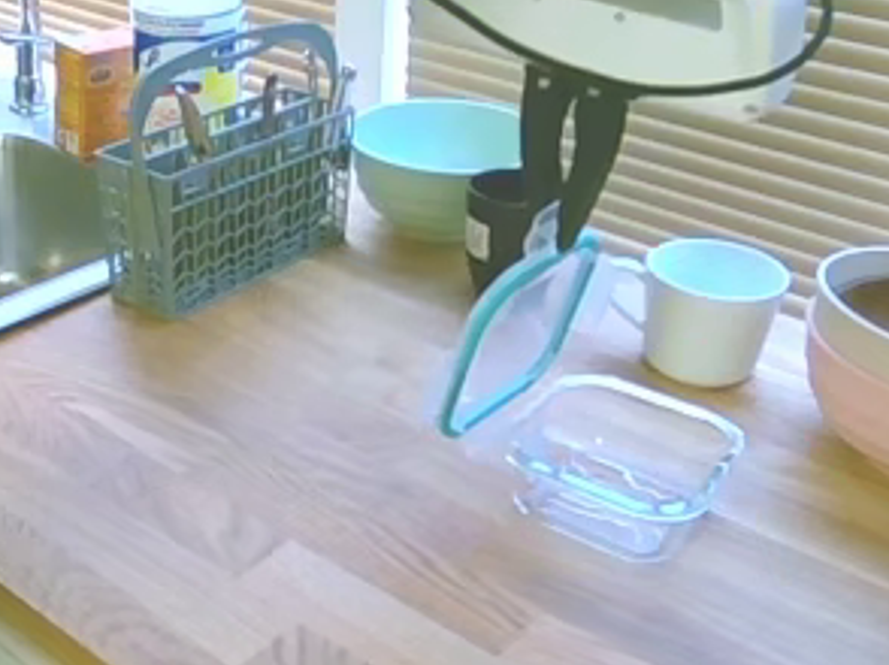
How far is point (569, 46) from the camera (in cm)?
57.4
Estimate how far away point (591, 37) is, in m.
0.564
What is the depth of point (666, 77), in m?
0.546
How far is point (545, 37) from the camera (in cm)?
58.1
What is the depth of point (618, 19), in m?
0.552
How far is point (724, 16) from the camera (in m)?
0.518
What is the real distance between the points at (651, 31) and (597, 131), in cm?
6.1
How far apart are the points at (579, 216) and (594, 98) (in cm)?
6.8
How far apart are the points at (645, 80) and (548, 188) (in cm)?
8.6
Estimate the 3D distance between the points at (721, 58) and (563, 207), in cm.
11.9
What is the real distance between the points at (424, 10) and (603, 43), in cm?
10.5
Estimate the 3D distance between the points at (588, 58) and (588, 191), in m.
0.075
